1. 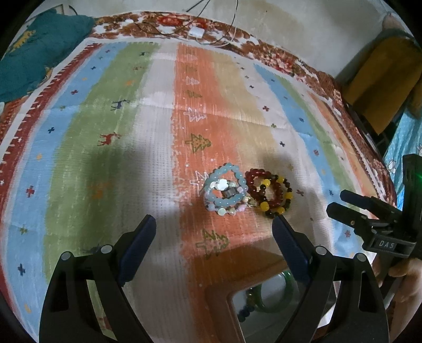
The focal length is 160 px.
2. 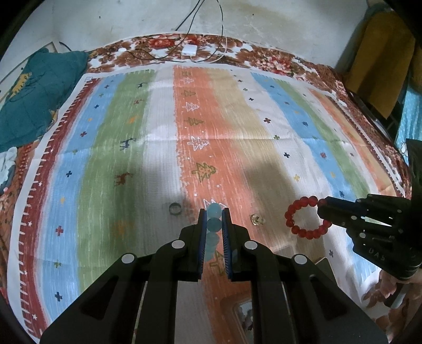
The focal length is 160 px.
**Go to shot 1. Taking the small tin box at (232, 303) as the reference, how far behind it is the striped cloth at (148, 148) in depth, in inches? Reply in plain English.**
4.6 inches, approximately.

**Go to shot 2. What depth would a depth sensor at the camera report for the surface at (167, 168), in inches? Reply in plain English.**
I'd estimate 10.6 inches.

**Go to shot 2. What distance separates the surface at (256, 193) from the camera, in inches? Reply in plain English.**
I'd say 10.7 inches.

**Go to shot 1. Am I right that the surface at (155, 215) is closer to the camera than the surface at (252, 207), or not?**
yes

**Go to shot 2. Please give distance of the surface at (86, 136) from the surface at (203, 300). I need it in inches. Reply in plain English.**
Best guess: 15.4 inches.

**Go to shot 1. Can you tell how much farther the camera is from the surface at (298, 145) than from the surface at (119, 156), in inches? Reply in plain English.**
6.3 inches behind.

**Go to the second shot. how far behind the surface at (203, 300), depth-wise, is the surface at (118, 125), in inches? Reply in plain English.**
It's 5.6 inches farther away.

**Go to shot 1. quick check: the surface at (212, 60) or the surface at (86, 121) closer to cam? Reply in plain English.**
Closer: the surface at (86, 121)

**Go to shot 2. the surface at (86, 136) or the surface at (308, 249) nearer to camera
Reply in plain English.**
The closer one is the surface at (308, 249).

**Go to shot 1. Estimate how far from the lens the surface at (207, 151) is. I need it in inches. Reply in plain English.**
The camera is 9.9 inches from the surface at (207, 151).

